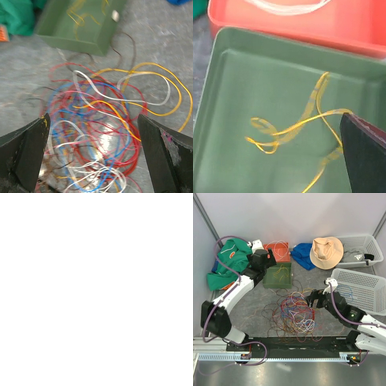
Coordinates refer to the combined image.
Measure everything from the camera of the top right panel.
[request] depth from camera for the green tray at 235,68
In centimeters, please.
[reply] 34.4 centimeters
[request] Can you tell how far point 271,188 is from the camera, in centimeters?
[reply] 32.9 centimeters
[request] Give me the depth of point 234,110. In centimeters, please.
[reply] 33.5 centimeters
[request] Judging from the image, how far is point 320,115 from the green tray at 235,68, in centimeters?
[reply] 10.9 centimeters
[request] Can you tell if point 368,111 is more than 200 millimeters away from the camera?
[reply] Yes
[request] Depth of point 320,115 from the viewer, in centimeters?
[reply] 35.6 centimeters
